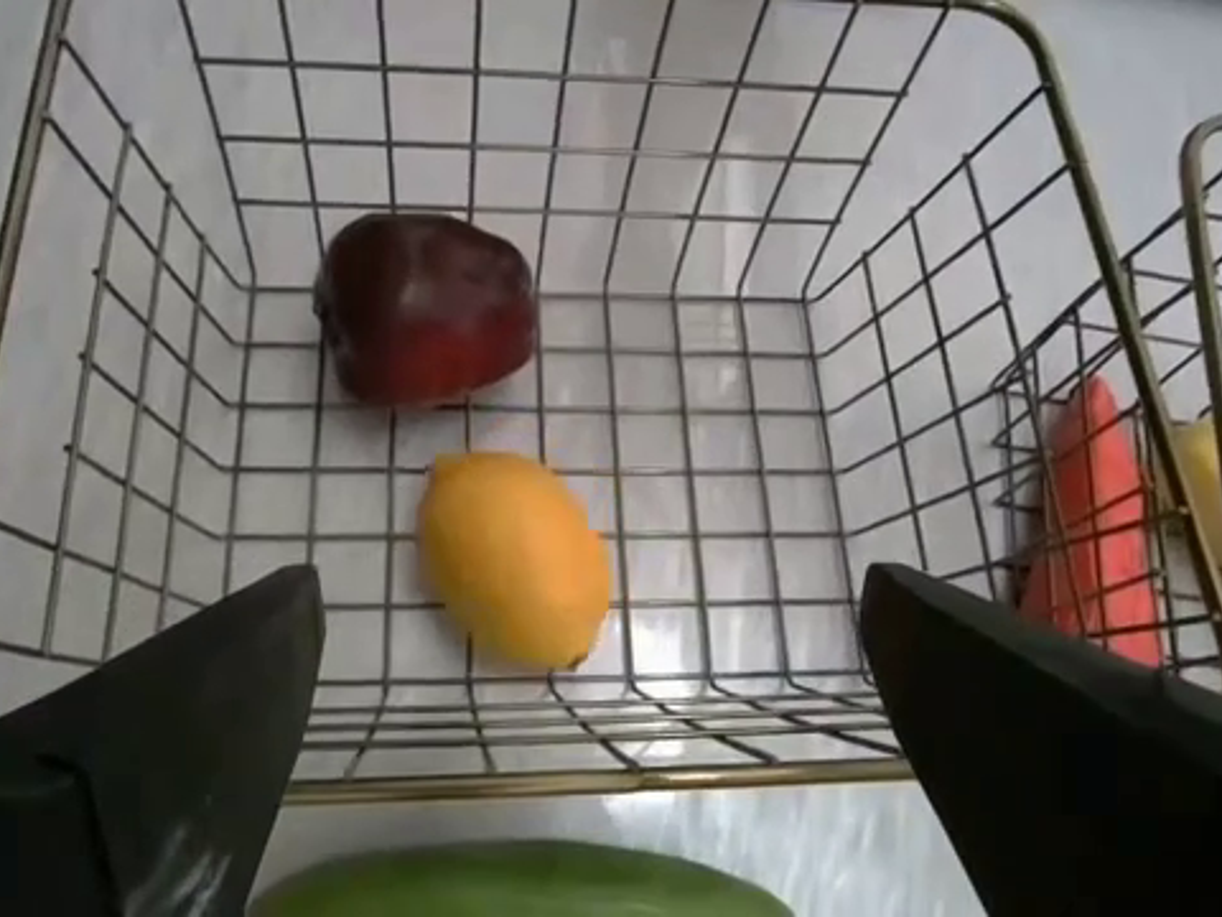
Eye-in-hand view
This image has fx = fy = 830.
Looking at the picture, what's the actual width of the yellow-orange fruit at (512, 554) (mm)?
around 62 millimeters
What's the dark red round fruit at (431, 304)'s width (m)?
around 0.078 meters
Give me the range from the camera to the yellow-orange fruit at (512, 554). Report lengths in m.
around 0.259 meters
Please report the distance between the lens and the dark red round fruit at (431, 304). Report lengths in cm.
around 27.4 centimeters
